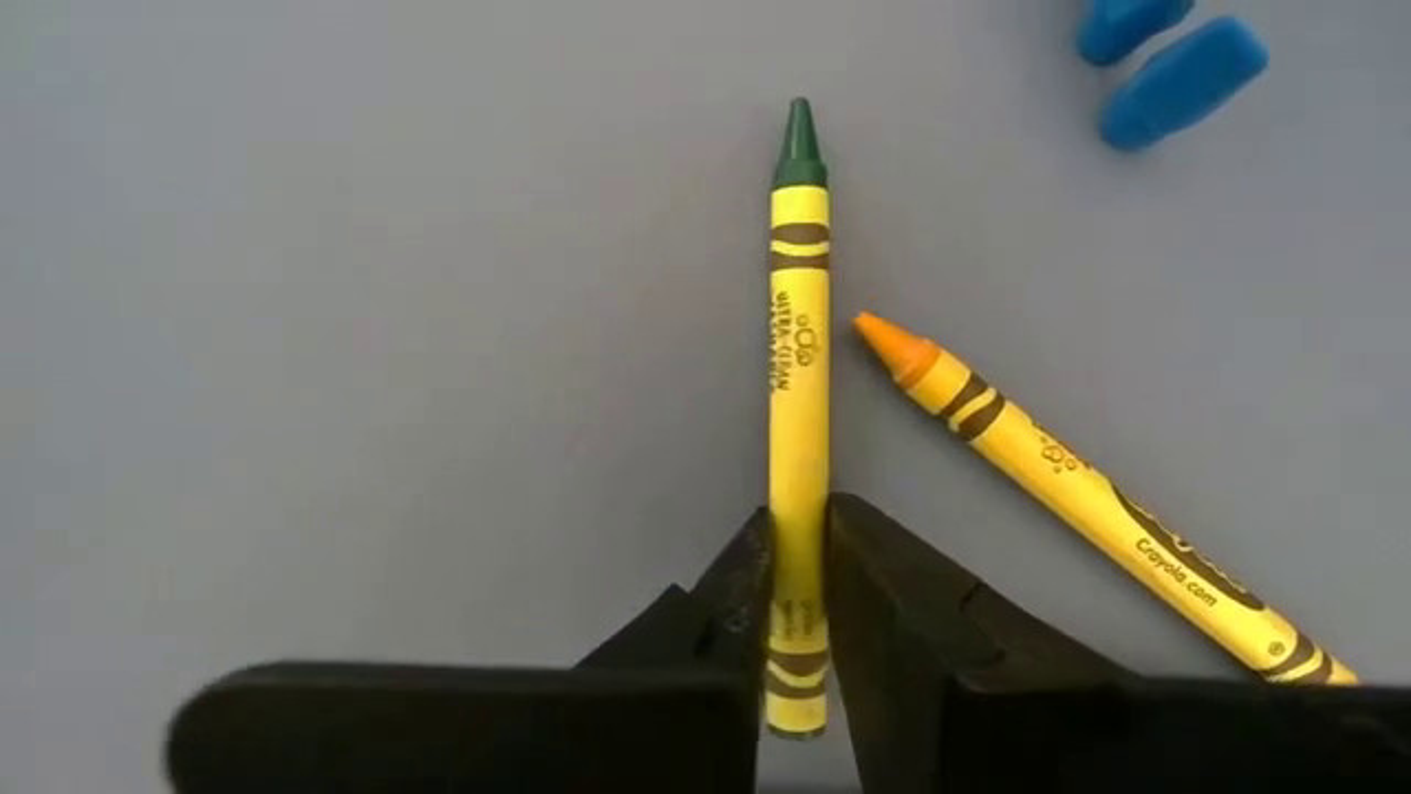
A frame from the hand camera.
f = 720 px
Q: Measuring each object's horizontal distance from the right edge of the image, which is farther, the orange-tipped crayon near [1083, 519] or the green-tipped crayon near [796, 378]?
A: The green-tipped crayon
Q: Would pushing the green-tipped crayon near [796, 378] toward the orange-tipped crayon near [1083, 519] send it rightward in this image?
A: Yes
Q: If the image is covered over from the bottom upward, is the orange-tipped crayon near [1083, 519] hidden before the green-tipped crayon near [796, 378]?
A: Yes
